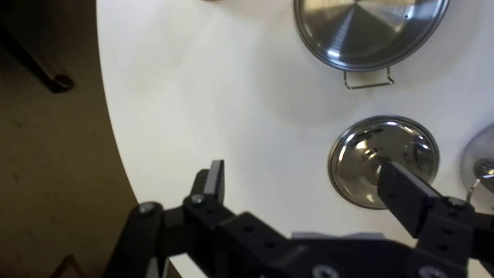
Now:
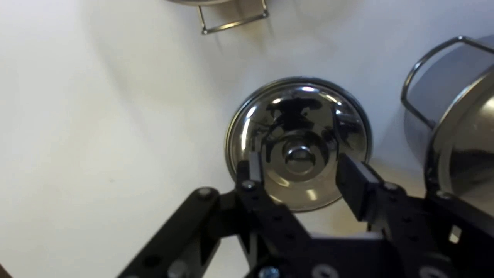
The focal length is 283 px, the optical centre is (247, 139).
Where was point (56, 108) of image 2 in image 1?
[214, 119]
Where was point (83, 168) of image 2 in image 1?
[222, 161]
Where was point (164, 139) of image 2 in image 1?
[284, 148]
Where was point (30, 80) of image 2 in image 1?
[201, 99]
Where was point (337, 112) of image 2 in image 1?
[416, 143]
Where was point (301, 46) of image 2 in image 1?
[396, 96]
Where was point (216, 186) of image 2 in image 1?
[314, 184]
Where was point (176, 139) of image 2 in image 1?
[292, 149]
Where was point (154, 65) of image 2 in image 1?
[289, 98]
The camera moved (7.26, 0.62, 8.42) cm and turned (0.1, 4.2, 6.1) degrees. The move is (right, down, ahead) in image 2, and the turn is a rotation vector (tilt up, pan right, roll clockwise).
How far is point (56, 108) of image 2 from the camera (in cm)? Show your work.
Same point in image 1: (214, 119)
Lens distortion: small
Corrected for the turn = (214, 119) rotated by (-0.1, -4.2, -6.1) degrees = (191, 124)
Parallax in x = 191 - 56 = 135 px
Pixels from centre = 191 - 247 = -56 px
Depth = (focal length * move right - pixels from centre * move ahead) / parallax = (283 * 7.26 - (-56) * 8.42) / 135 = (2054.58 - (-471.52)) / 135 = 2526.1 / 135 = 18.7 cm
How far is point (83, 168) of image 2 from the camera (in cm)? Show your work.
Same point in image 1: (222, 161)
Lens distortion: small
Corrected for the turn = (222, 161) rotated by (-0.1, -4.2, -6.1) degrees = (203, 165)
Parallax in x = 203 - 83 = 120 px
Pixels from centre = 203 - 247 = -44 px
Depth = (focal length * move right - pixels from centre * move ahead) / parallax = (283 * 7.26 - (-44) * 8.42) / 120 = (2054.58 - (-370.48)) / 120 = 2425.06 / 120 = 20.2 cm
